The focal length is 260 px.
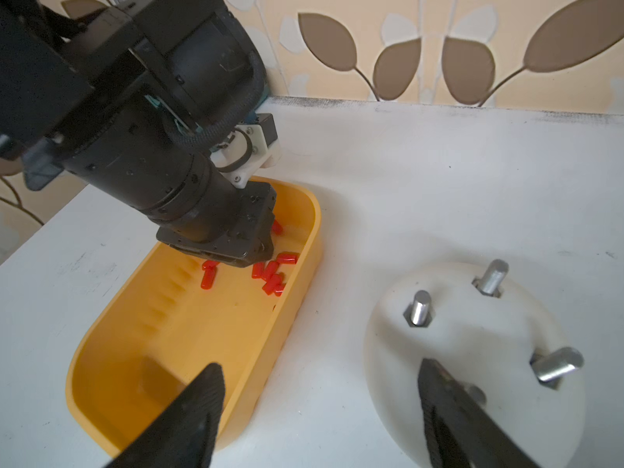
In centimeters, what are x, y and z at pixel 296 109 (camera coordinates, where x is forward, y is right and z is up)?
(50.0, -2.8, 22.4)

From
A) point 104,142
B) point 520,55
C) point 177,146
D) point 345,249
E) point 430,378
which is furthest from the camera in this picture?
point 520,55

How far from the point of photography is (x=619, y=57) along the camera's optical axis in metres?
0.301

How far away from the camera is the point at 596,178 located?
283mm

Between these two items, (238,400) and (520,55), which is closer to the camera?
(238,400)

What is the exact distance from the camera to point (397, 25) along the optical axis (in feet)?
1.229

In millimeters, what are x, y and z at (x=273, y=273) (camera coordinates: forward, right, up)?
(305, -44, -42)

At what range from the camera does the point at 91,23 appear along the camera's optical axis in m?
0.144

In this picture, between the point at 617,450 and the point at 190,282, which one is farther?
the point at 190,282

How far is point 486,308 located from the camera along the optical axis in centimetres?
13.5

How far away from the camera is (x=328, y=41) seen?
0.432 meters

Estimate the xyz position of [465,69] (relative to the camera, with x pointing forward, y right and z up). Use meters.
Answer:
(0.377, 0.227, 0.227)

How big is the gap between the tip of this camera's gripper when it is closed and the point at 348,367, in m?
0.161

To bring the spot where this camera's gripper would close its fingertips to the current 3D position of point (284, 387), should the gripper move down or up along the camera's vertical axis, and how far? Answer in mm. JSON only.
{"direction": "down", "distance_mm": 83}

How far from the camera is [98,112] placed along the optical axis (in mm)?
146

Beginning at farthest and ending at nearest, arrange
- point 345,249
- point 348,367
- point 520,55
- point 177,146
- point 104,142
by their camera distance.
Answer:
point 520,55
point 345,249
point 348,367
point 177,146
point 104,142

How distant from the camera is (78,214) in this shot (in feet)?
1.556

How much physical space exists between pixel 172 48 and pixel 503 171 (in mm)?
358

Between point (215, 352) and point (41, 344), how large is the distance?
0.245m

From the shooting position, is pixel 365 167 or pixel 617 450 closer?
pixel 617 450

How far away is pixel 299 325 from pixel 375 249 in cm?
11.5

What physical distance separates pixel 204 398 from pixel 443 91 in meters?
0.484

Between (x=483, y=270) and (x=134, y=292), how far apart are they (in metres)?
0.306

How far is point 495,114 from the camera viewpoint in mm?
372

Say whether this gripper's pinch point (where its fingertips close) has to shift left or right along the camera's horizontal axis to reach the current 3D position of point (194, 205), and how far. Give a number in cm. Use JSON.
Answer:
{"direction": "left", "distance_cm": 9.1}

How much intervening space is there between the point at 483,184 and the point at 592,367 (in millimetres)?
190

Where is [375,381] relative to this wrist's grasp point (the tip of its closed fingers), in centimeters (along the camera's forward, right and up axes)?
(4.9, 3.2, -2.7)
